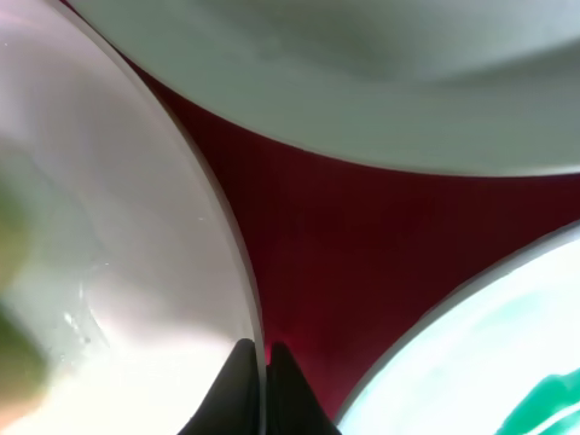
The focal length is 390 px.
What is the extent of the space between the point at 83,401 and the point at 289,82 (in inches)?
4.71

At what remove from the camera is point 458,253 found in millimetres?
85

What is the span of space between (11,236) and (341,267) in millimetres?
99

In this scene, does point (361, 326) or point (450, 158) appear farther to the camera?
point (361, 326)

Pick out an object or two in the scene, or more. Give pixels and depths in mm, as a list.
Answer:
- mint plate (386, 73): 78 mm
- pale blue plate (482, 351): 87 mm

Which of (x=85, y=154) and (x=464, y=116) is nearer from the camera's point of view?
(x=464, y=116)

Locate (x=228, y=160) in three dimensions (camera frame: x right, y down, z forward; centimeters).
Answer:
(-1.5, -1.4, 9.4)

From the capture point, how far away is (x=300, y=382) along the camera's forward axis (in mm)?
71

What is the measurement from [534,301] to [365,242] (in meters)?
0.035

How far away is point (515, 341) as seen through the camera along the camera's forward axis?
0.278 ft

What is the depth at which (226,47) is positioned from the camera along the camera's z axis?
8.2 centimetres

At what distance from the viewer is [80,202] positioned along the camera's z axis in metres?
0.108

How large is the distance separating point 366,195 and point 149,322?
71 millimetres

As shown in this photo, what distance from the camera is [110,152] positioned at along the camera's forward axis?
10.1 cm

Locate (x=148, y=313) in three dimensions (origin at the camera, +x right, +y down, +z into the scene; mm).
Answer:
(-41, 28, 109)

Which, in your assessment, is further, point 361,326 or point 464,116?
point 361,326

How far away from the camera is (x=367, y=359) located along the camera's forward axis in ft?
0.318

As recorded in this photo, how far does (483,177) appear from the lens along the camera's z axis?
3.15 inches
